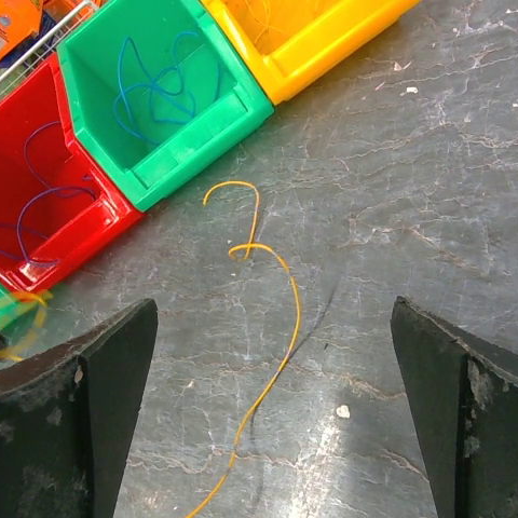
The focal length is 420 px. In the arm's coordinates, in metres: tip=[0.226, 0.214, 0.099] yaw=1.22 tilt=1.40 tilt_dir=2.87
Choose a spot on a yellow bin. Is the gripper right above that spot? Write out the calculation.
Yellow bin: at (286, 49)
Going straight down, the gripper lands at: (349, 366)
Gap right in the image ~ -0.005 m
Gap up in the image ~ 0.194 m
Image right, in the arm's axes = (cos(yaw), sin(yaw)) = (cos(1.22), sin(1.22)) = (0.344, 0.939)
Image up, in the arm's axes = (-sin(yaw), cos(yaw)) = (-0.939, 0.344)
Move = gap right * image right + gap up * image up = -0.005 * (0.344, 0.939) + 0.194 * (-0.939, 0.344) = (-0.184, 0.062) m
Goal = tip + move = (0.226, 0.214) + (-0.184, 0.062) = (0.042, 0.276) m
Distance to move = sqrt((-0.184)**2 + 0.062**2) = 0.194 m
Lined up (within 0.02 m)? 0.194 >= 0.02, so no
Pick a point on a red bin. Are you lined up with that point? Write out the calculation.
Red bin: at (23, 177)
Going straight down, the gripper lands at: (349, 366)
Gap right in the image ~ -0.291 m
Gap up in the image ~ 0.209 m
Image right, in the arm's axes = (cos(yaw), sin(yaw)) = (cos(1.22), sin(1.22)) = (0.344, 0.939)
Image up, in the arm's axes = (-sin(yaw), cos(yaw)) = (-0.939, 0.344)
Move = gap right * image right + gap up * image up = -0.291 * (0.344, 0.939) + 0.209 * (-0.939, 0.344) = (-0.296, -0.201) m
Goal = tip + move = (0.226, 0.214) + (-0.296, -0.201) = (-0.070, 0.013) m
Distance to move = sqrt((-0.296)**2 + (-0.201)**2) = 0.358 m
Lined up (within 0.02 m)? 0.358 >= 0.02, so no
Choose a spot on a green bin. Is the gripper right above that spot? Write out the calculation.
Green bin: at (176, 37)
Going straight down, the gripper lands at: (349, 366)
Gap right in the image ~ -0.121 m
Gap up in the image ~ 0.308 m
Image right, in the arm's axes = (cos(yaw), sin(yaw)) = (cos(1.22), sin(1.22)) = (0.344, 0.939)
Image up, in the arm's axes = (-sin(yaw), cos(yaw)) = (-0.939, 0.344)
Move = gap right * image right + gap up * image up = -0.121 * (0.344, 0.939) + 0.308 * (-0.939, 0.344) = (-0.331, -0.008) m
Goal = tip + move = (0.226, 0.214) + (-0.331, -0.008) = (-0.105, 0.206) m
Distance to move = sqrt((-0.331)**2 + (-0.008)**2) = 0.331 m
Lined up (within 0.02 m)? 0.331 >= 0.02, so no
